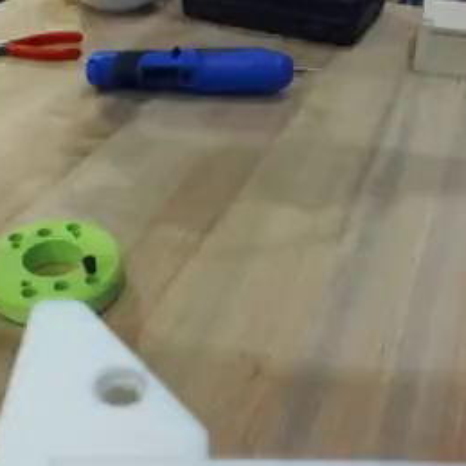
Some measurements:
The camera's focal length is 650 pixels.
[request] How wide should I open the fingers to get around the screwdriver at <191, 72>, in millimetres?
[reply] 43 millimetres
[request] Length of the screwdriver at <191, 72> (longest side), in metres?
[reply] 0.21 metres
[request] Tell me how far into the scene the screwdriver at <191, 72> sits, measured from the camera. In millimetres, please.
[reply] 641 millimetres
